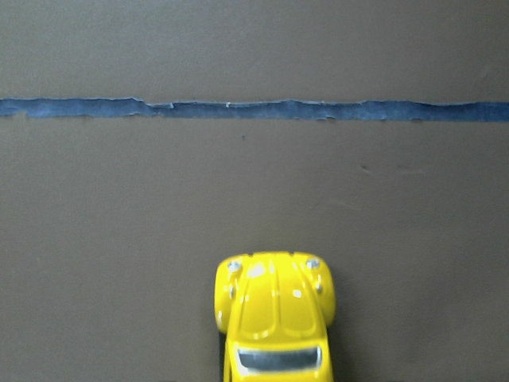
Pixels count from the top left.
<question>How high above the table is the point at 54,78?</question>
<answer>0.000 m</answer>
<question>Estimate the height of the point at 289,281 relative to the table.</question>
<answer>0.030 m</answer>
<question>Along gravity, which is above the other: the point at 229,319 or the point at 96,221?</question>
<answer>the point at 229,319</answer>
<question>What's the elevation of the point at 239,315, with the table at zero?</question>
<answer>0.032 m</answer>
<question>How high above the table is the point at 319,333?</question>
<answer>0.034 m</answer>
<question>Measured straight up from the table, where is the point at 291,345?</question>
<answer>0.036 m</answer>
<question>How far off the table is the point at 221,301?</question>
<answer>0.023 m</answer>
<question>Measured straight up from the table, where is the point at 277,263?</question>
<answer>0.026 m</answer>
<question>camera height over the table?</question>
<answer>0.168 m</answer>
